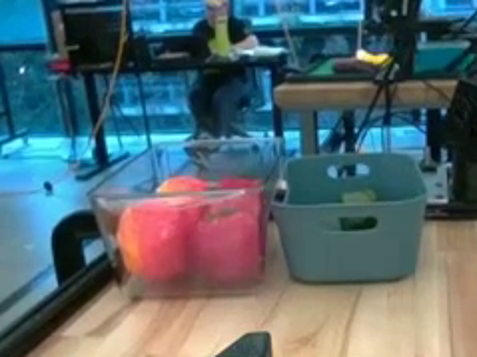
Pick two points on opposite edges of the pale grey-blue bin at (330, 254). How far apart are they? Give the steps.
Real size ≈ 13.1 cm
Edge pixels: (276, 218), (424, 218)
Apparent size = 424 - 276 = 148 px
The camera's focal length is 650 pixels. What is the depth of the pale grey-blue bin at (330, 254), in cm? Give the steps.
Distance = focal length × real size / apparent size = 650 × 13.1 / 148 = 57.5 cm
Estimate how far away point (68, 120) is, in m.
4.634
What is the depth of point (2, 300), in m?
2.704
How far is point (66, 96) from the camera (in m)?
4.578
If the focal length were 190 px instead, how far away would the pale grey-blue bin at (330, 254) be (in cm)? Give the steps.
Distance = focal length × real size / apparent size = 190 × 13.1 / 148 = 16.8 cm
